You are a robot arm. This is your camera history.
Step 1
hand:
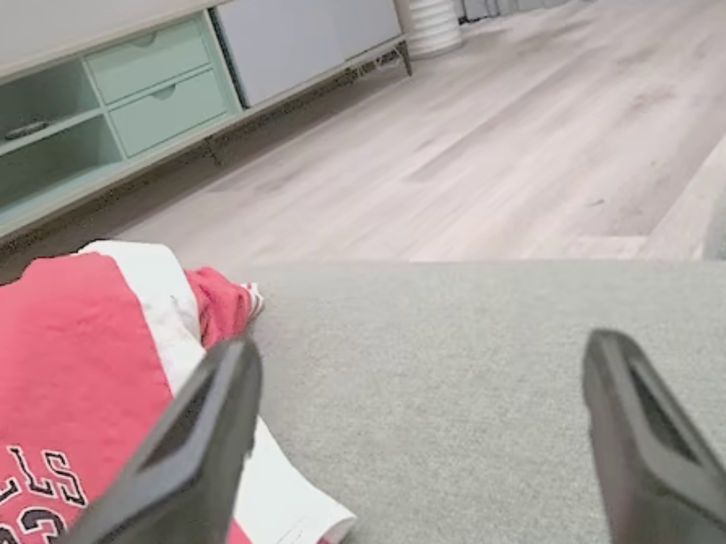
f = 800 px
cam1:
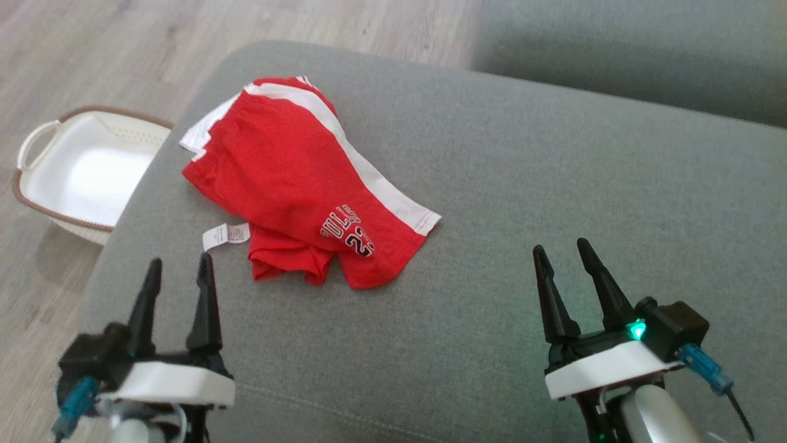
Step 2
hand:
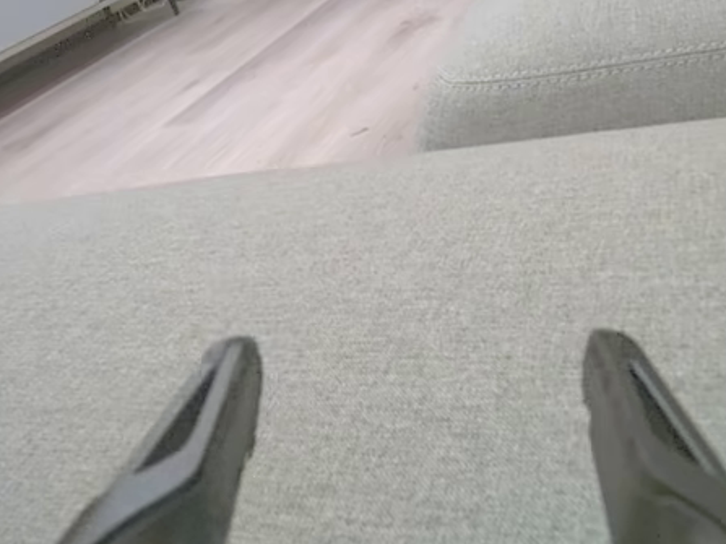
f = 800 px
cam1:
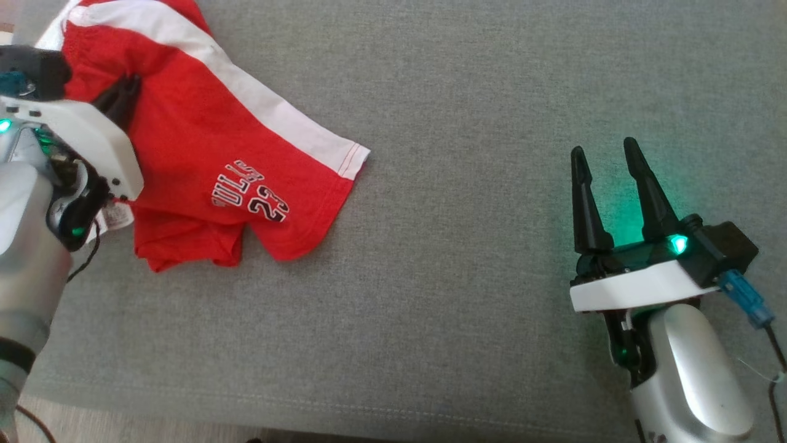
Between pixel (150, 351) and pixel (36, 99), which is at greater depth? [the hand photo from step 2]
pixel (36, 99)
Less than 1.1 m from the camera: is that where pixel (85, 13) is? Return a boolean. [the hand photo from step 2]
false
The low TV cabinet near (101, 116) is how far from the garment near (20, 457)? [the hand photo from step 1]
approx. 2.10 m
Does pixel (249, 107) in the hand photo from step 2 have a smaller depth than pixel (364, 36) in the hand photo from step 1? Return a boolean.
true
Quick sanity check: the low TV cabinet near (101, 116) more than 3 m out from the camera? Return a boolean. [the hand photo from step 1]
false
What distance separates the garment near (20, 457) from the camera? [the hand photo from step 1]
approx. 0.29 m
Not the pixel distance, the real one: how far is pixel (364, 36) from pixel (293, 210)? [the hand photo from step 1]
approx. 1.28 m
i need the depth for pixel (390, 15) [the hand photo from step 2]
approx. 2.20 m
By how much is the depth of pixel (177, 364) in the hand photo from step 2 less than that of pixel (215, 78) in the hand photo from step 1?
2.29 m
